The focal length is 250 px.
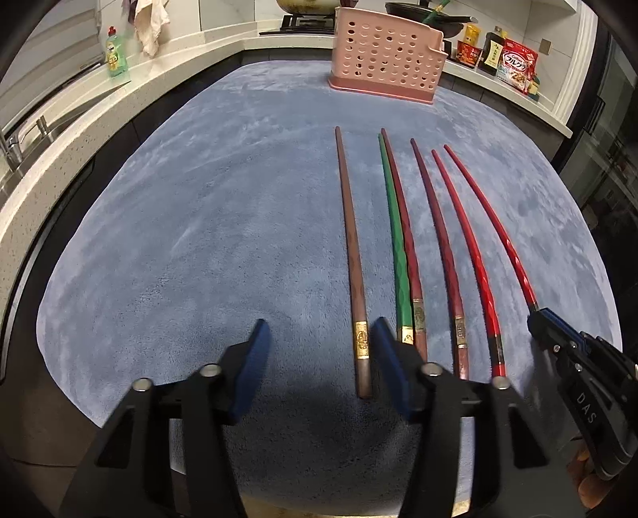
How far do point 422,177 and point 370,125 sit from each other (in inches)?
3.91

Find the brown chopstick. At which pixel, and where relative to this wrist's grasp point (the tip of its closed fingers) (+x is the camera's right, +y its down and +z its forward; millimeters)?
(353, 255), offset (21, -37, 18)

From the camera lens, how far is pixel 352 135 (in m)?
0.232

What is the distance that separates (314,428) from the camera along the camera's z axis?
97mm

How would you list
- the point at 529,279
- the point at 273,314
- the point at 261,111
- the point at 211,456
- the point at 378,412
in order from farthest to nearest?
the point at 261,111 → the point at 529,279 → the point at 273,314 → the point at 378,412 → the point at 211,456

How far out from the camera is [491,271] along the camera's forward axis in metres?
0.154

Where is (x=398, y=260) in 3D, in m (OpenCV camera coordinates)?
(0.049, 0.001, 0.149)

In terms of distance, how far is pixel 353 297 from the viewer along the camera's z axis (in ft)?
0.438

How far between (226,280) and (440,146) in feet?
0.888

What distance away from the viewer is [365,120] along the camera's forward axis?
0.258m

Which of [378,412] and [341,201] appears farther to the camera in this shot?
[341,201]

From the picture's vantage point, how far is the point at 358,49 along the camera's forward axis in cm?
26.2

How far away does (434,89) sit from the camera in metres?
0.321

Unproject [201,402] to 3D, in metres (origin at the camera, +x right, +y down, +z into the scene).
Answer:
(-0.036, 0.044, 0.059)

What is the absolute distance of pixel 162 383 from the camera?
99 mm

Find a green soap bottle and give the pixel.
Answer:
(117, 55)

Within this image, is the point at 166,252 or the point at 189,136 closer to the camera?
the point at 166,252

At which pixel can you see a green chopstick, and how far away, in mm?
[396, 247], 154 mm

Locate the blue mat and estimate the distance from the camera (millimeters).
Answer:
(199, 238), 150 millimeters

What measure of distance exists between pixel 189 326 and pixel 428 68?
45.6 cm

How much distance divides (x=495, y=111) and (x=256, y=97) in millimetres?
590
